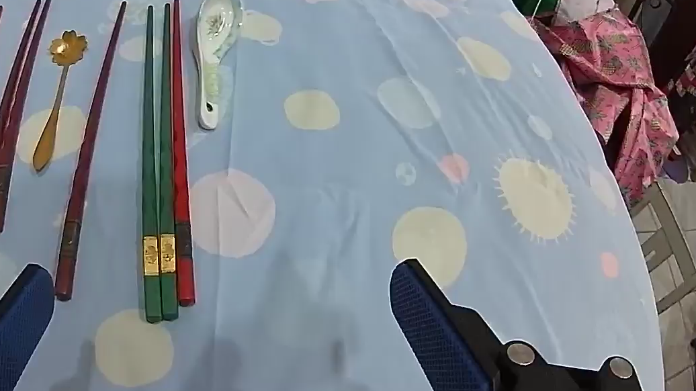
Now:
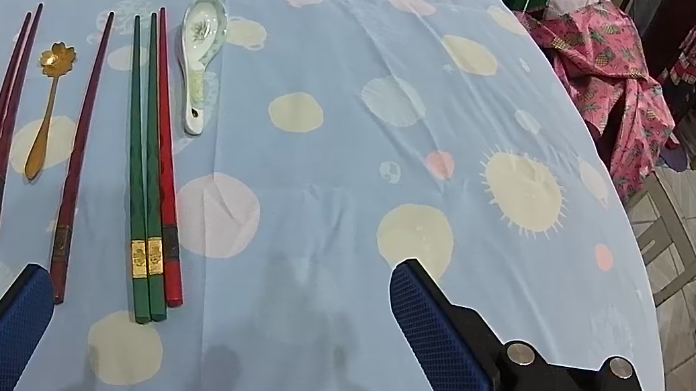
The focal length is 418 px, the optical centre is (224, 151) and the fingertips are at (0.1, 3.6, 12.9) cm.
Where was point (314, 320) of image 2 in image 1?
[324, 321]
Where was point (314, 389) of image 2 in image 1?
[318, 389]
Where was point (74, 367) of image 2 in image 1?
[71, 360]
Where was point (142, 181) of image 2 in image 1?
[155, 176]
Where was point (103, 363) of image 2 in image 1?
[111, 363]
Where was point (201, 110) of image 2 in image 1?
[216, 104]
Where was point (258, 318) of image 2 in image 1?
[266, 317]
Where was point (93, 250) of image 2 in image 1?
[102, 246]
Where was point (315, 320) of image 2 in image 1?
[324, 321]
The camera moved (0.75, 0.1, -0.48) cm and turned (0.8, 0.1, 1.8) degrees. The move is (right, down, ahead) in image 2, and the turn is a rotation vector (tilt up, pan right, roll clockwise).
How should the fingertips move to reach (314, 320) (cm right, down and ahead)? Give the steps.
Match in image 1: (324, 321)
Lens distortion: too large to triangulate
Depth ≈ 17.1 cm
Right of the camera ≈ 4.0 cm
Down from the camera ≈ 7.4 cm
From the fingertips = (right, down, depth) - fingertips = (4.0, 7.4, 17.1) - (0.1, 3.6, 12.9) = (3.9, 3.8, 4.2) cm
Between the fingers? no
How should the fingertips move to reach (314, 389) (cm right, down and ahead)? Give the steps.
Match in image 1: (318, 389)
Lens distortion: too large to triangulate
Depth ≈ 15.0 cm
Right of the camera ≈ 3.7 cm
Down from the camera ≈ 9.8 cm
From the fingertips = (right, down, depth) - fingertips = (3.7, 9.8, 15.0) - (0.1, 3.6, 12.9) = (3.6, 6.2, 2.1) cm
Between the fingers? no
